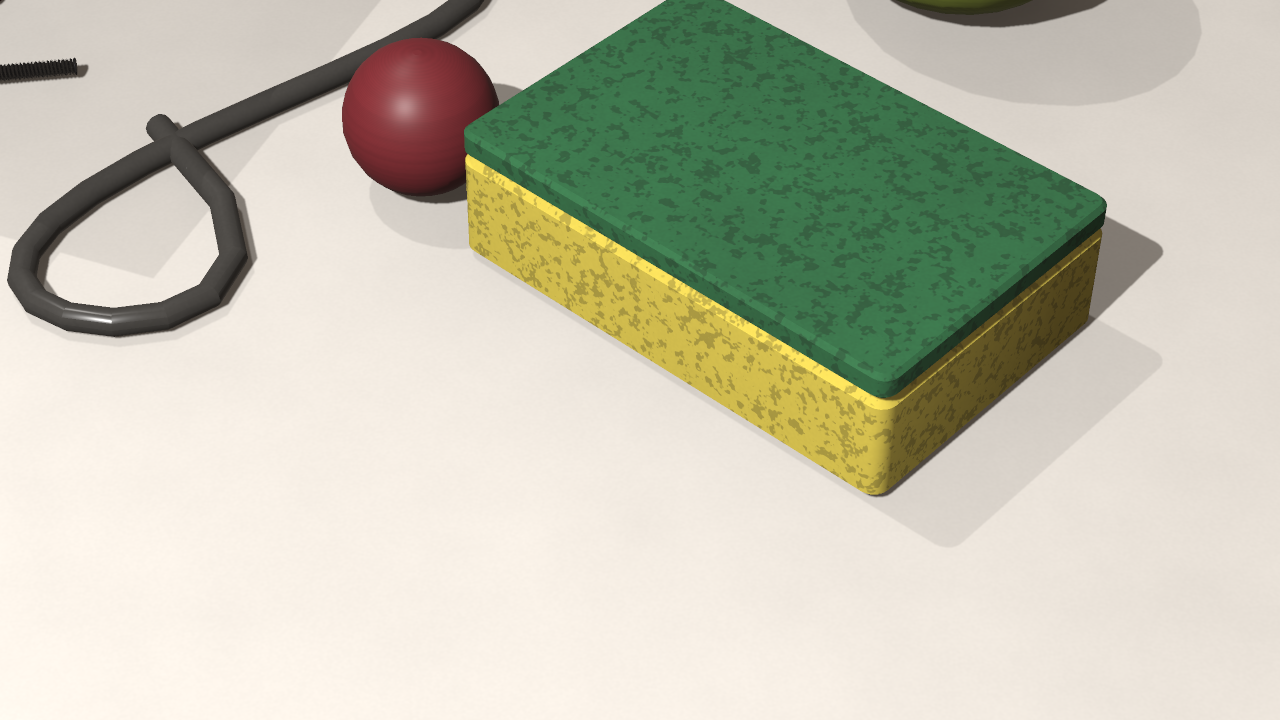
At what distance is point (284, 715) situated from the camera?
17.47 inches

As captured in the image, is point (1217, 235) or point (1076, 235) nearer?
point (1076, 235)

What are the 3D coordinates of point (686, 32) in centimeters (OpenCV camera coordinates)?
(1.0, -6.8, 53.8)

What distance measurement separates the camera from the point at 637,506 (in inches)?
18.94

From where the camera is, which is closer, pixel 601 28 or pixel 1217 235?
pixel 1217 235

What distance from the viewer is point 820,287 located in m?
0.479

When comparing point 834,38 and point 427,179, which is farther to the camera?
point 834,38

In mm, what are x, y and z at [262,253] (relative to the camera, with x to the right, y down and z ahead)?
(-78, -22, 534)

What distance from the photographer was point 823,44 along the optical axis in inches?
23.20

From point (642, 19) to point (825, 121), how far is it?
0.050 m

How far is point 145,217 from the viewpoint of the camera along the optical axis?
542mm

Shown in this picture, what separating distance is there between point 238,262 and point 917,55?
16.4 centimetres

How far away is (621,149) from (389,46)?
0.194ft

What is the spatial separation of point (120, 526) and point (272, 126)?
12.1 cm

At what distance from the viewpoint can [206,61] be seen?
1.910ft

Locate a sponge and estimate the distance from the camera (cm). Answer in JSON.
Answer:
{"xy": [784, 233], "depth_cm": 49.0}

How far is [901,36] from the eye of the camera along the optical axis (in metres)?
0.592

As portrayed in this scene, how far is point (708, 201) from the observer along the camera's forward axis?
497 mm
